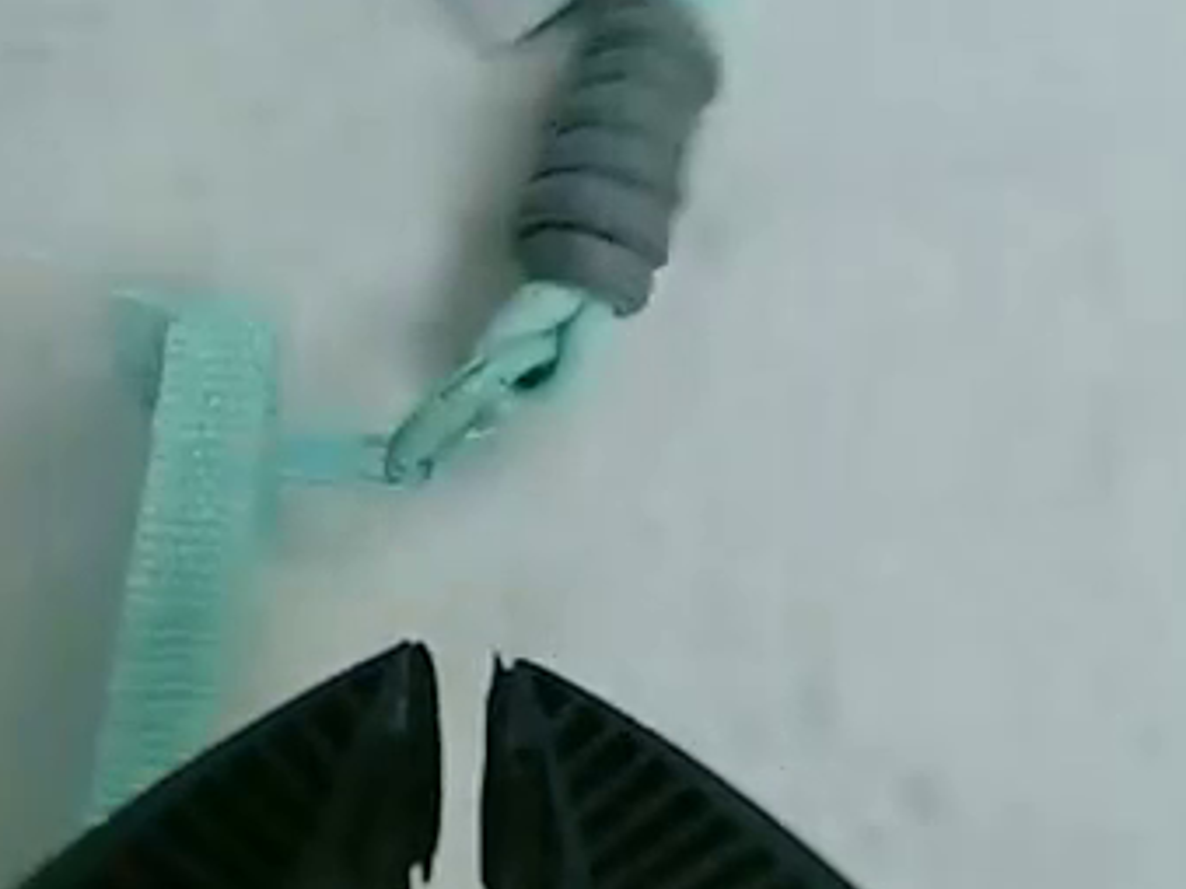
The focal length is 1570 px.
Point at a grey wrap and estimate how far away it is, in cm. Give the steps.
Location: (596, 208)
Edges: (553, 119), (681, 165)
Span in pixels = sqrt((681 - 553)^2 + (165 - 119)^2) = 136 px
Real span ≈ 1.8 cm
Depth = focal length * real span / span in pixels = 1570 * 1.8 / 136 = 20.8 cm
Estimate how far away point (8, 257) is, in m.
0.19
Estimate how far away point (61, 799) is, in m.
0.18
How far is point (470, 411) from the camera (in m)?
0.19
